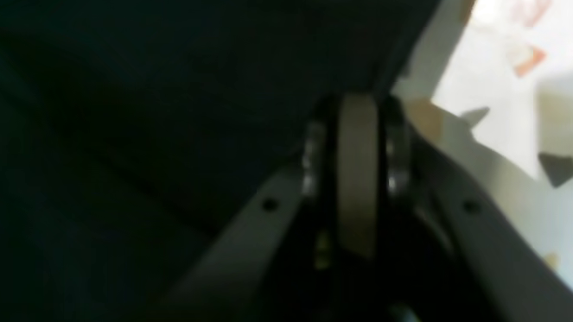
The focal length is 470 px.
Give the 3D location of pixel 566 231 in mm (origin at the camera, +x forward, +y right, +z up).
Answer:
(103, 67, -17)

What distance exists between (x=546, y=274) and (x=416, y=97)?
5.8 centimetres

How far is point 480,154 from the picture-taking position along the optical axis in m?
0.108

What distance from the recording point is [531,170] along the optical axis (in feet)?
0.339

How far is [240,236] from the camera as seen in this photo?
0.080 m

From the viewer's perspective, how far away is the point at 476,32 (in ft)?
0.334

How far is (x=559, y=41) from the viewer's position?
0.094 m

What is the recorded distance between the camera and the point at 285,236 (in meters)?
0.080

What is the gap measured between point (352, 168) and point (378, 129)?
11 mm

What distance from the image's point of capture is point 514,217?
10.8 cm

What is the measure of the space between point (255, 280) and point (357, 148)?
0.124 feet

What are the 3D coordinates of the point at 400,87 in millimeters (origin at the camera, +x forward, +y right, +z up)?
(111, 28, 18)

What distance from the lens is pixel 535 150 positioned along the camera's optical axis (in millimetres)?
102

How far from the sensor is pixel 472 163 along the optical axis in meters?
0.110

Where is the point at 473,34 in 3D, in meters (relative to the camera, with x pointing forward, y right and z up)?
(0.102, 0.042, 0.029)
